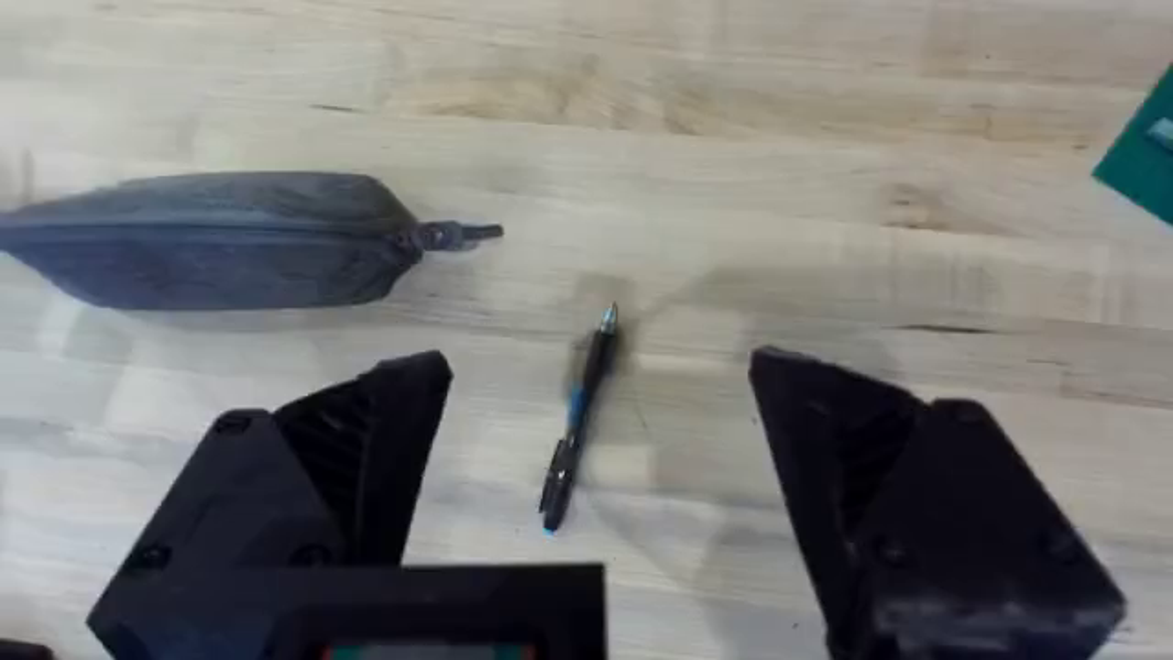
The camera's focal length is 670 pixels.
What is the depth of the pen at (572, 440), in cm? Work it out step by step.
Physical size ≈ 14.4 cm
Endpoints: (544, 529), (615, 305)
Size in pixels = √((615 − 544)² + (529 − 305)²) = 235 px
Depth = focal length × physical size / size in pixels = 670 × 14.4 / 235 = 41.1 cm
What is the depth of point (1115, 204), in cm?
38.9
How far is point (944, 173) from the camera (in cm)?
39.8
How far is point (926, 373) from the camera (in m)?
0.399
